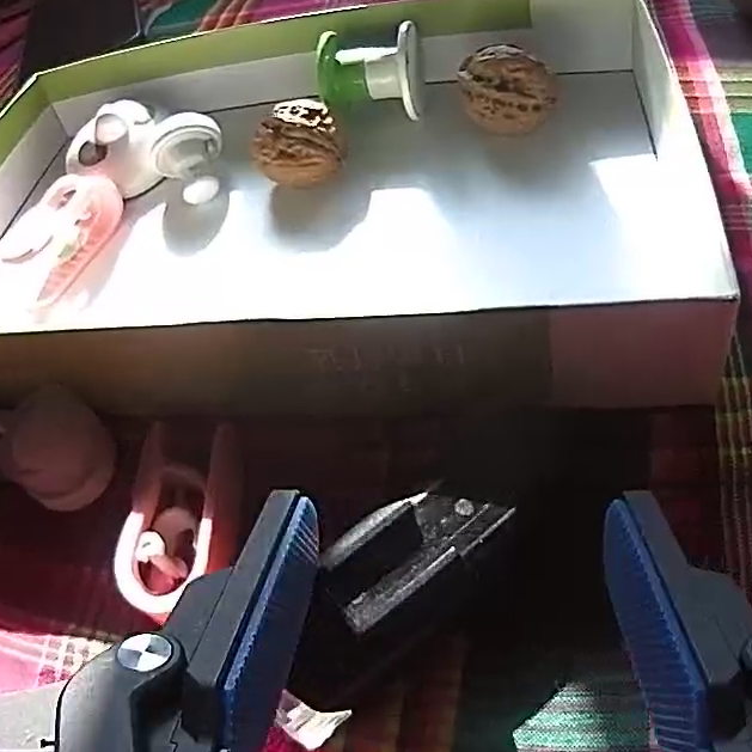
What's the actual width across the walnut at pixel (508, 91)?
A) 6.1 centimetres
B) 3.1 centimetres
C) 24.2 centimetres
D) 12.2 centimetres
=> B
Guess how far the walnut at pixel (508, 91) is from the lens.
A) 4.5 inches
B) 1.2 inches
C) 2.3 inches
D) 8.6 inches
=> D
